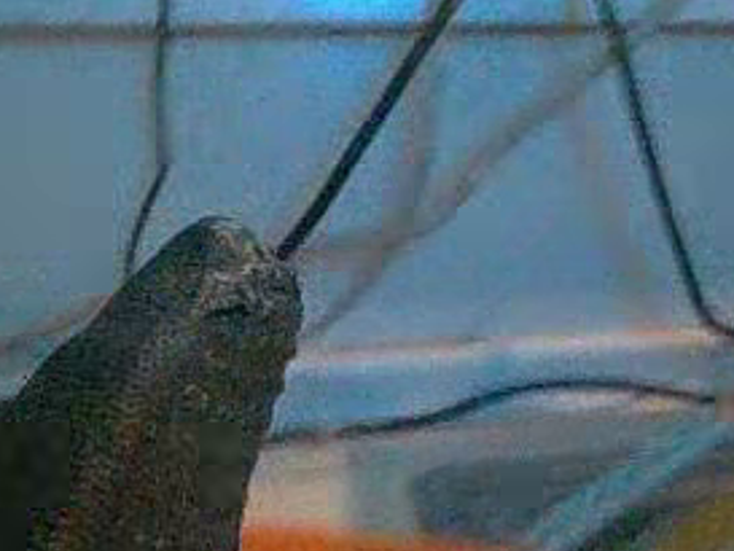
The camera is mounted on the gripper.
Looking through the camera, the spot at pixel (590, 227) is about 53.8 centimeters away.
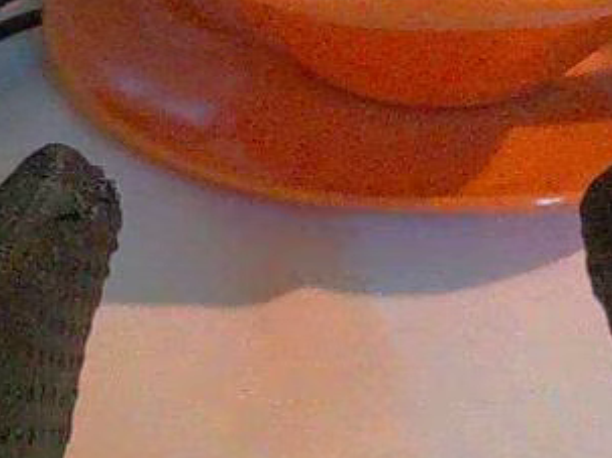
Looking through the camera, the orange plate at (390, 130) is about 23.1 centimeters away.
